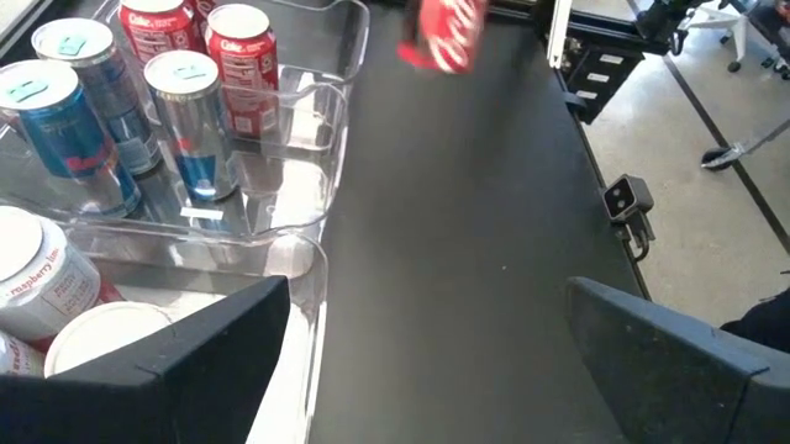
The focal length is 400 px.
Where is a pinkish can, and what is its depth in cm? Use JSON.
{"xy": [53, 285], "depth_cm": 23.3}
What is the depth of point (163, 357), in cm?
6.3
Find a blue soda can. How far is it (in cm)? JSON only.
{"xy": [47, 111], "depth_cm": 26.8}
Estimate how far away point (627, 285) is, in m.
0.44
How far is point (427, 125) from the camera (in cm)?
52.7
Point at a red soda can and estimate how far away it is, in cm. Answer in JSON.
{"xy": [442, 24], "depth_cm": 30.2}
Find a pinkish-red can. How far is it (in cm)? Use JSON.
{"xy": [161, 25], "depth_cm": 37.0}
